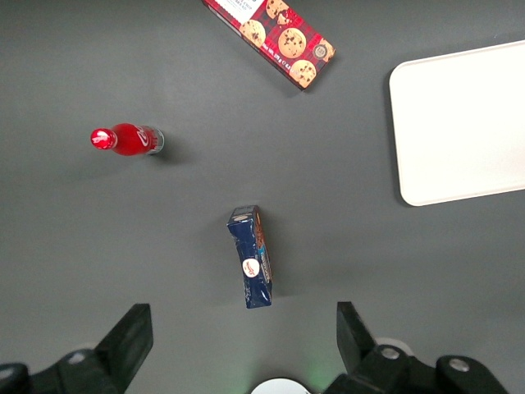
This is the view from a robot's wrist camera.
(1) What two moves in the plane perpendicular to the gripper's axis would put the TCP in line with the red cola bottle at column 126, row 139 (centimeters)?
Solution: 16.8 cm to the left; 9.0 cm up
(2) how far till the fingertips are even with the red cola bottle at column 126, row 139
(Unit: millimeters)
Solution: around 274 mm
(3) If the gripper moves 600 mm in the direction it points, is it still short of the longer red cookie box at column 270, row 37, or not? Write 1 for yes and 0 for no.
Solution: 0
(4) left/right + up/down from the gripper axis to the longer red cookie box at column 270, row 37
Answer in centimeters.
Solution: 2.3 cm to the right; 24.8 cm up
